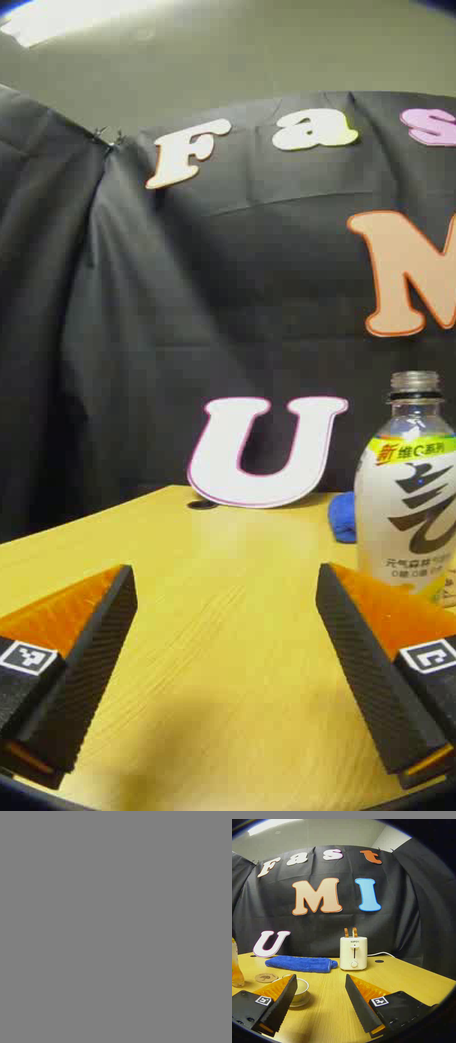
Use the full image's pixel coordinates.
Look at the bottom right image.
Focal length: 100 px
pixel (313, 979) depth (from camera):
33.5 cm
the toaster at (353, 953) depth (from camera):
43.4 cm
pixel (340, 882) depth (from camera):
70.6 cm
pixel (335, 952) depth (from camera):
73.3 cm
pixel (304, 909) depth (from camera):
68.9 cm
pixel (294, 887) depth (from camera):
67.9 cm
